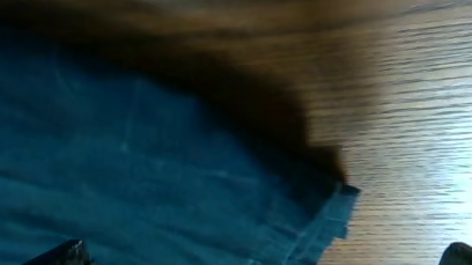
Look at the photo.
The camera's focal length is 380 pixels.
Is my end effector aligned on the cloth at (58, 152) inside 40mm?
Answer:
nope
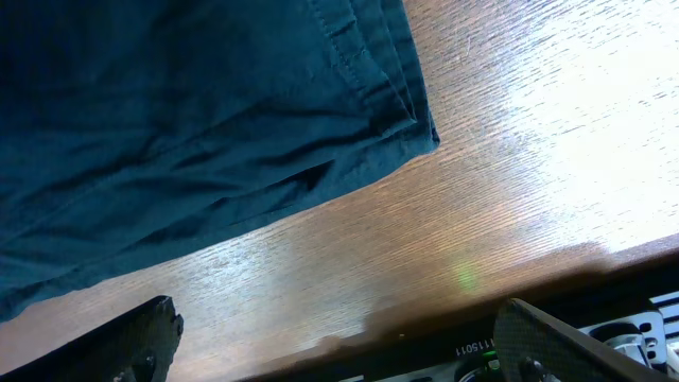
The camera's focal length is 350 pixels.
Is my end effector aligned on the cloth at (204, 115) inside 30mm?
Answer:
nope
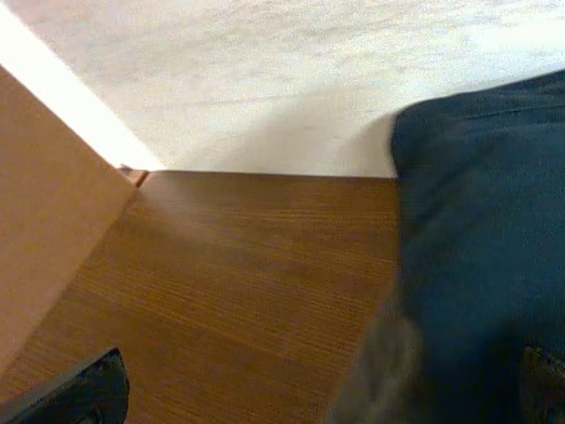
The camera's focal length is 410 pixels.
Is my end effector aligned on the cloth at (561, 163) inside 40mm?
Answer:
nope
